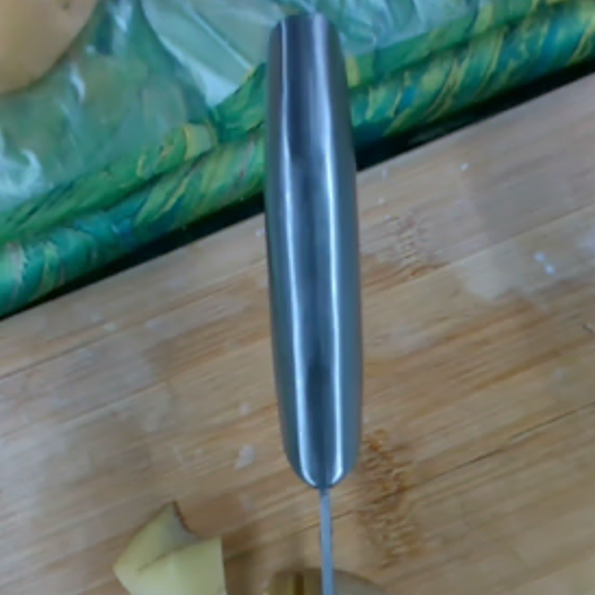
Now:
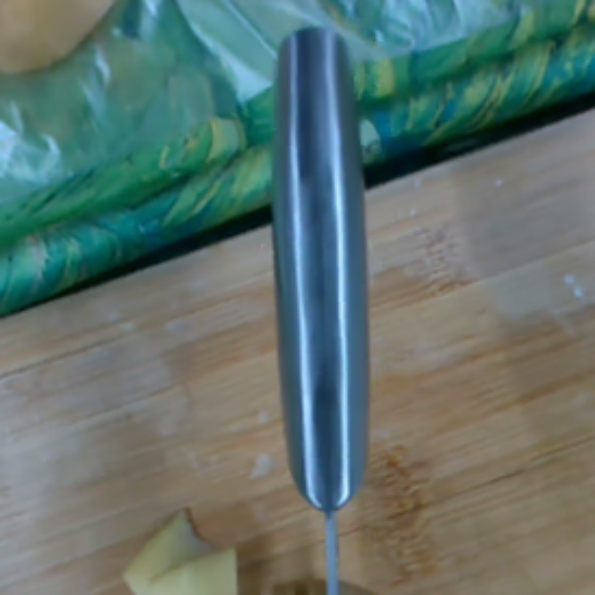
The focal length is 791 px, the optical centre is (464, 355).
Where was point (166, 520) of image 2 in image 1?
[154, 514]
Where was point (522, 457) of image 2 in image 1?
[503, 434]
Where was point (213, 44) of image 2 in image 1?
[182, 55]
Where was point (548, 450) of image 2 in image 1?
[529, 427]
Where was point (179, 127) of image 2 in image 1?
[153, 135]
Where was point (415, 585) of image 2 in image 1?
[404, 568]
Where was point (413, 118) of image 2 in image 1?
[373, 107]
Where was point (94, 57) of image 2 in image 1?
[69, 75]
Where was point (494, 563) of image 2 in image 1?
[481, 542]
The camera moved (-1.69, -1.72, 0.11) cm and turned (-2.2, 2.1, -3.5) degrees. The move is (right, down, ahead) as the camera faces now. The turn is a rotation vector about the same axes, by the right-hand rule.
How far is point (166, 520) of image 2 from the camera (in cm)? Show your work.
Same point in image 1: (154, 514)
Lens distortion: too large to triangulate
Estimated depth ≈ 24.3 cm
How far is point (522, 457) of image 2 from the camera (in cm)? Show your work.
Same point in image 1: (503, 434)
Lens distortion: small
With the camera's turn undone = (503, 434) rotated by (2.2, -2.1, 3.5) degrees = (470, 405)
Shift in x = 470 − 522 = -52 px
Pixels from centre = 470 − 464 = 6 px
Depth = (focal length × move right − pixels from centre × move ahead) ÷ shift = (791 × (-1.69) − 6 × 0.11) ÷ (-52) = (-1336.79 − 0.66) ÷ (-52) = -1337.45 ÷ (-52) = 25.7 cm
